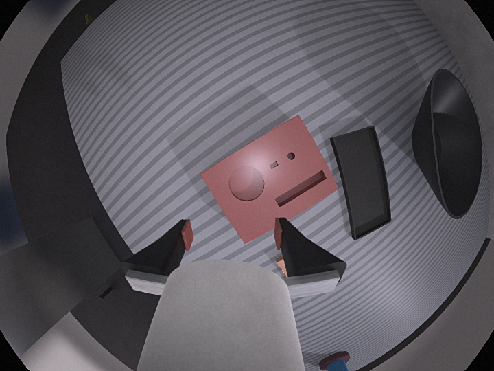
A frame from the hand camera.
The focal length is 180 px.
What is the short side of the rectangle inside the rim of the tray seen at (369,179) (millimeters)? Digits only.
72
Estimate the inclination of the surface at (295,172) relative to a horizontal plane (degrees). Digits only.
0
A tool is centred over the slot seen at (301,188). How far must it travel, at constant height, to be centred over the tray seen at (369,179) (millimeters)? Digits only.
111
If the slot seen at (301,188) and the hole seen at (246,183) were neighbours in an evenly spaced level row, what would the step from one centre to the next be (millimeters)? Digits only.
63
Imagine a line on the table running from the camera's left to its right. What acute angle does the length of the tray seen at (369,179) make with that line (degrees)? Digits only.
71
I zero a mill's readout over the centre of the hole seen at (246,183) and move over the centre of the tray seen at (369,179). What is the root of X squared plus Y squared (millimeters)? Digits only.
173
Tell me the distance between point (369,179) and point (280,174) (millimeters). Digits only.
146
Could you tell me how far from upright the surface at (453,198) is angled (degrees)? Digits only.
34
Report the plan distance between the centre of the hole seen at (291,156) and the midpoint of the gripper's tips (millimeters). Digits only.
77
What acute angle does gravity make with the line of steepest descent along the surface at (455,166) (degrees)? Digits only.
38
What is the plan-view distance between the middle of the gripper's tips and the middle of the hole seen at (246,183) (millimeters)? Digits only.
22
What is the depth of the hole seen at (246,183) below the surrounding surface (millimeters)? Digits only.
7
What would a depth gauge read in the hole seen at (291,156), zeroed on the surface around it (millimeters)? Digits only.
17
